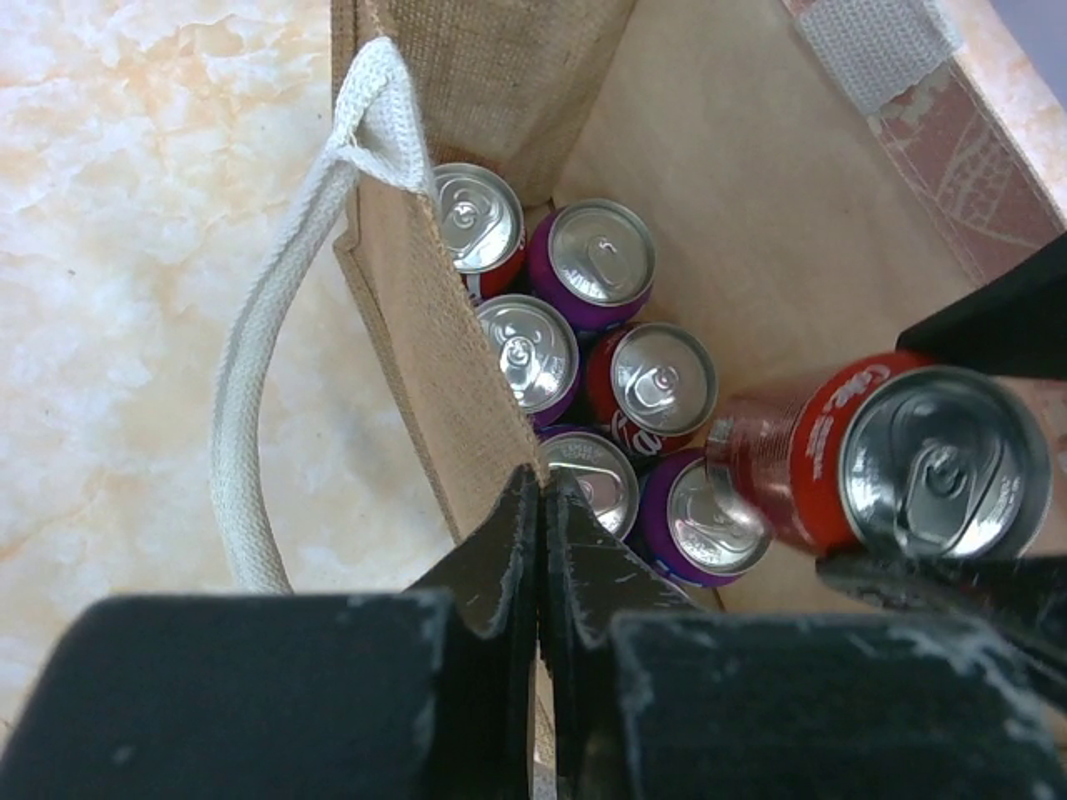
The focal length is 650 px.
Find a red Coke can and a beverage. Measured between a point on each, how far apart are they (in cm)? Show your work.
Red Coke can: pixel (651, 374), depth ≈ 29.3 cm
Beverage: pixel (894, 450), depth ≈ 15.6 cm
Gap across the image ≈ 4.3 cm
Depth gap = 29.3 - 15.6 = 13.7 cm
Total distance = √(gap across the image² + depth gap²) = √(4.3² + 13.7²) = 14.4 cm
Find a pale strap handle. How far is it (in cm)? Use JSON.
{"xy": [375, 140], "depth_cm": 13.3}
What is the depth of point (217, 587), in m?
0.335
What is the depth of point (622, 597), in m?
0.077
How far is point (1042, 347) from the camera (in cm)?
15.7
